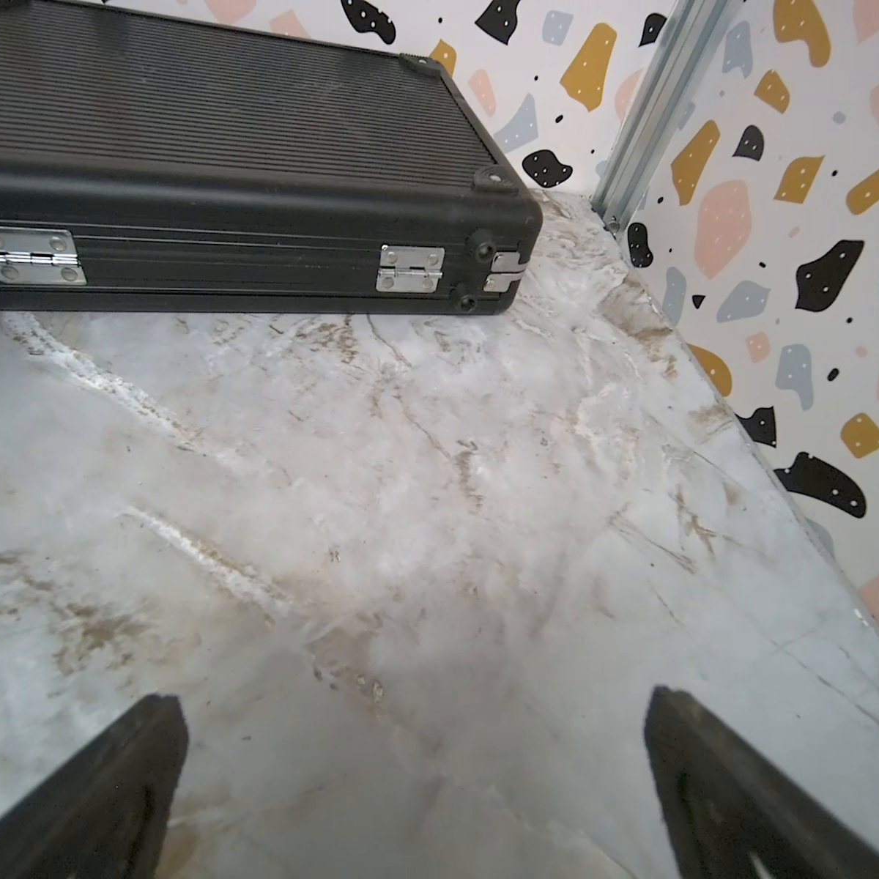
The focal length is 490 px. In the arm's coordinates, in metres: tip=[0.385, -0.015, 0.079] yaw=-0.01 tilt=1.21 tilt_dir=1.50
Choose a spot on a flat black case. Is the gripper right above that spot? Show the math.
Flat black case: at (182, 152)
Going straight down, the gripper lands at: (380, 786)
Gap right in the image ≈ -0.109 m
Gap up in the image ≈ 0.201 m
Image right, in the arm's axes = (cos(yaw), sin(yaw)) = (cos(-0.01), sin(-0.01)) = (1.000, -0.010)
Image up, in the arm's axes = (-sin(yaw), cos(yaw)) = (0.010, 1.000)
Move = gap right * image right + gap up * image up = -0.109 * (1.000, -0.010) + 0.201 * (0.010, 1.000) = (-0.107, 0.202) m
Target = tip + move = (0.385, -0.015) + (-0.107, 0.202) = (0.278, 0.187) m
Distance to move = sqrt((-0.107)^2 + 0.202^2) = 0.229 m
Lined up (within 0.02 m)? 0.229 >= 0.02, so no
